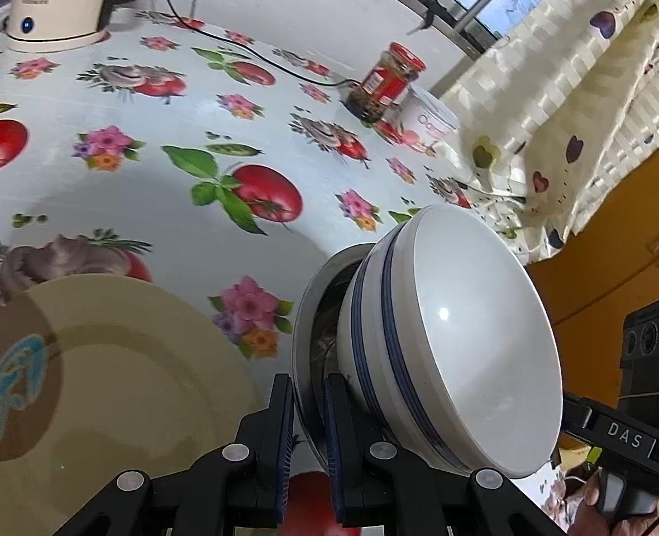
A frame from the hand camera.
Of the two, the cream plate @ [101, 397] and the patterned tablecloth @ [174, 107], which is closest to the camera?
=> The cream plate
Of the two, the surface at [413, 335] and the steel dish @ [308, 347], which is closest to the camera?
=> The surface at [413, 335]
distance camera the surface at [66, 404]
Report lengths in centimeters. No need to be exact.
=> 11 cm
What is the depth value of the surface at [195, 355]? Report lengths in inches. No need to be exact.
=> 6 in
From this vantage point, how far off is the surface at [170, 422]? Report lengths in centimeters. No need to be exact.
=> 13 cm
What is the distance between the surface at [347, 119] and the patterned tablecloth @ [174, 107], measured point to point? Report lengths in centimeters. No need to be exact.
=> 27 cm
